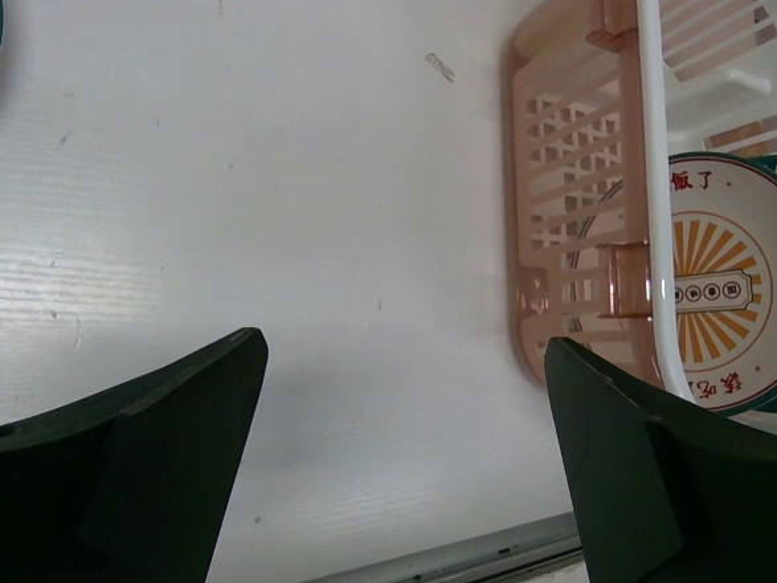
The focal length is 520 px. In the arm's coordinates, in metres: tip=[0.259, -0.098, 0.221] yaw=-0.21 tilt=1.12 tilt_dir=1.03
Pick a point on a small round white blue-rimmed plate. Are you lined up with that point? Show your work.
Small round white blue-rimmed plate: at (751, 243)
Spot straight below the gripper: (231, 348)
Error right in the picture ≈ 0.308 m
Error up in the picture ≈ 0.075 m
Picture right, in the arm's axes = (cos(yaw), sin(yaw)) = (cos(-0.21), sin(-0.21)) = (0.978, -0.208)
Picture up, in the arm's axes = (-sin(yaw), cos(yaw)) = (0.208, 0.978)
Move = error right · picture right + error up · picture up = 0.308 · (0.978, -0.208) + 0.075 · (0.208, 0.978) = (0.317, 0.009) m
New position = tip + move = (0.259, -0.098) + (0.317, 0.009) = (0.576, -0.089) m
Distance to move = √(0.317² + 0.009²) = 0.317 m
Lined up (within 0.02 m)? 0.317 ≥ 0.02, so no
